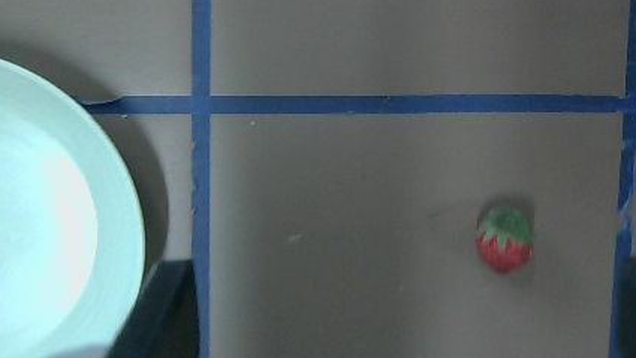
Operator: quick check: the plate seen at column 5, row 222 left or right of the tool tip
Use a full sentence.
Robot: Relative to the end effector, the plate seen at column 5, row 222 falls on the left.
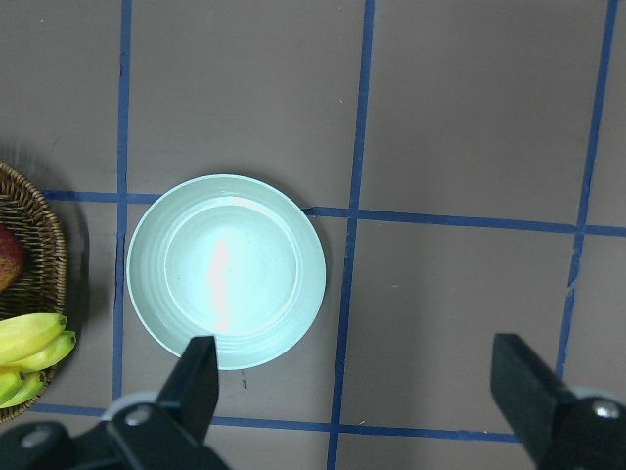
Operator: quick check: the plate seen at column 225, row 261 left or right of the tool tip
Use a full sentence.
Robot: Relative to the end effector, the plate seen at column 225, row 261 falls on the left.
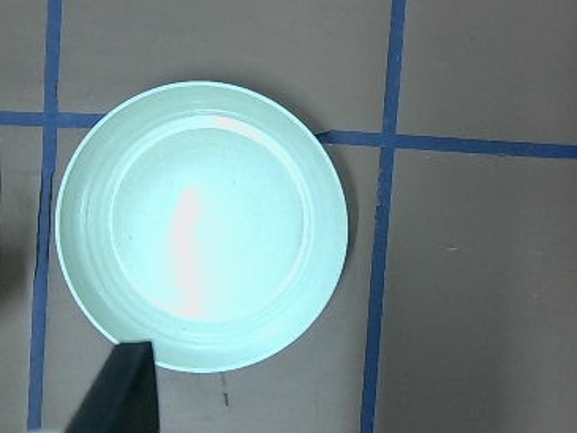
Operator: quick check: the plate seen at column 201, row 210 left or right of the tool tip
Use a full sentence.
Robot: Relative to the end effector, the plate seen at column 201, row 210 falls on the left.
